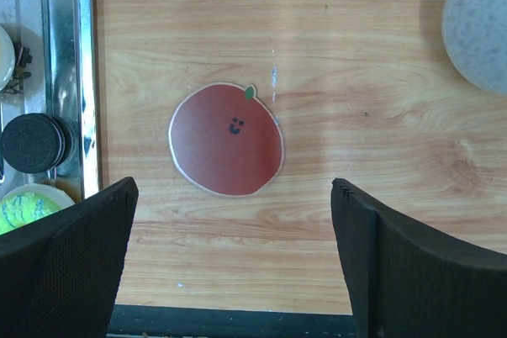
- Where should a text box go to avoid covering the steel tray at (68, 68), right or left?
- right
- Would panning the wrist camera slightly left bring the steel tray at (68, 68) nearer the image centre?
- yes
